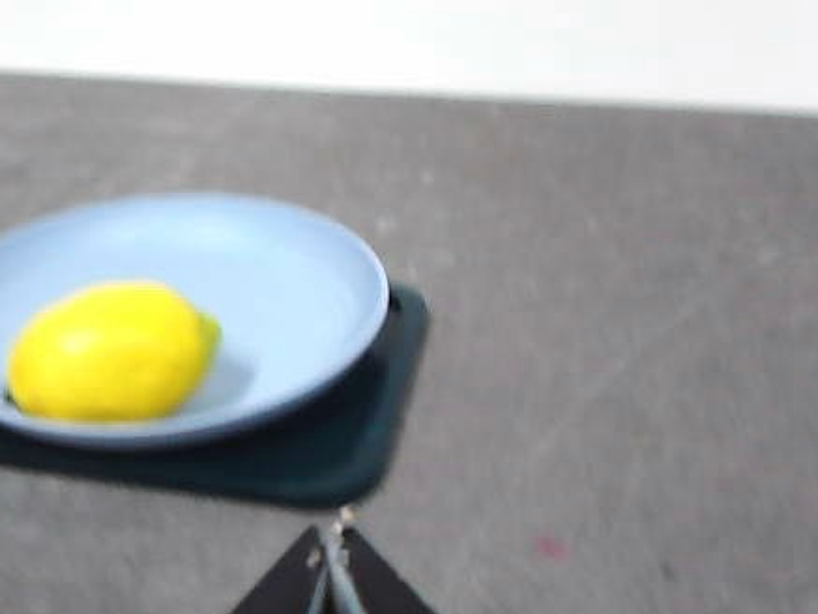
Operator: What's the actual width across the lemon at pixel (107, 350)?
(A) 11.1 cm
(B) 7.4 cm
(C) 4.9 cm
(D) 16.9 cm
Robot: (B)
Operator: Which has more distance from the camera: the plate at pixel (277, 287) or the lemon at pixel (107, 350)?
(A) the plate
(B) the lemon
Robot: (A)
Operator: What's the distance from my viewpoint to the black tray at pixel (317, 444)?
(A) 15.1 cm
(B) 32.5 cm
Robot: (B)
